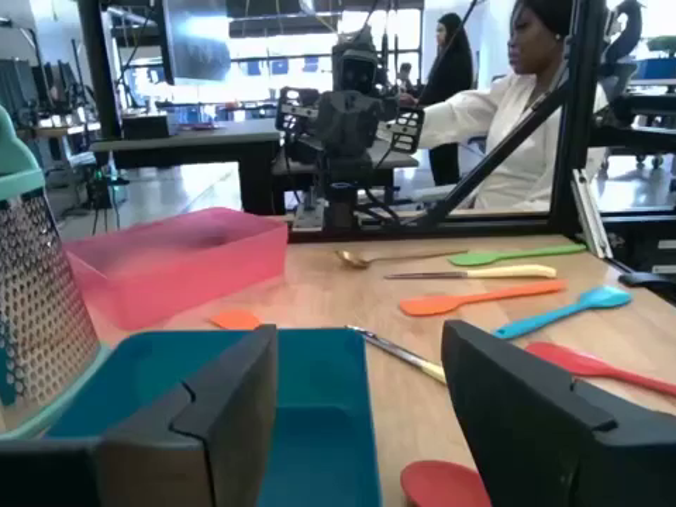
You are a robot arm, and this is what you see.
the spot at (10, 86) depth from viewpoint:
397.9 cm
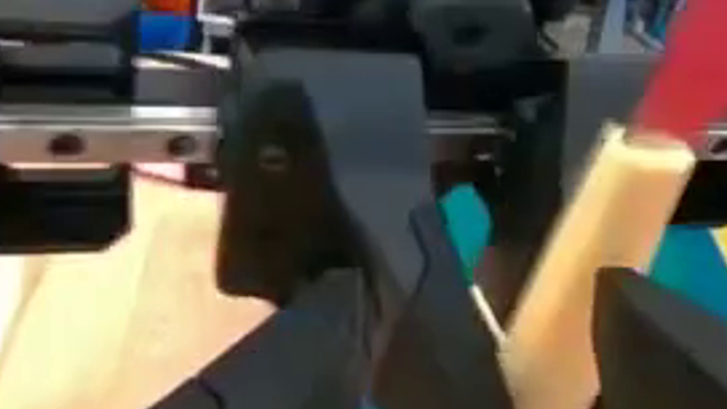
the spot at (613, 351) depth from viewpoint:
9.9 cm
